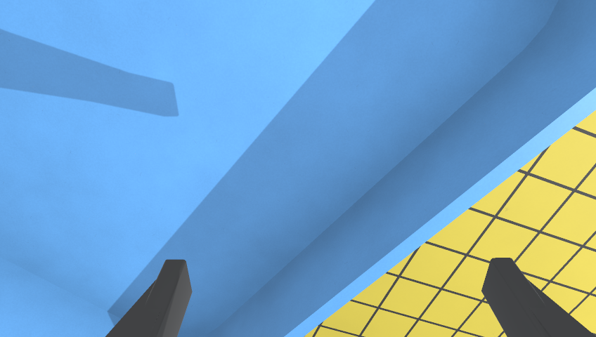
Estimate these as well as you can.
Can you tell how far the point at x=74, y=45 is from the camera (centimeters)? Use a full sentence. Looking through the camera, the point at x=74, y=45 is about 16.1cm away.
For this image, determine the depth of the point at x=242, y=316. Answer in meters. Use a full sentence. The point at x=242, y=316 is at a depth of 0.223m.
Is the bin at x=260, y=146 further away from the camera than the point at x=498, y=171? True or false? True
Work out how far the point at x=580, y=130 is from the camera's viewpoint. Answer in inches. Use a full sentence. Relative to the camera, the point at x=580, y=130 sits at a depth of 7.0in.
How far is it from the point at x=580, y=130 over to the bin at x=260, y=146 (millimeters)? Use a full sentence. The point at x=580, y=130 and the bin at x=260, y=146 are 154mm apart.
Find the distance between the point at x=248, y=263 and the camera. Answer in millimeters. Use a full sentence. The range from the camera to the point at x=248, y=263 is 217mm.
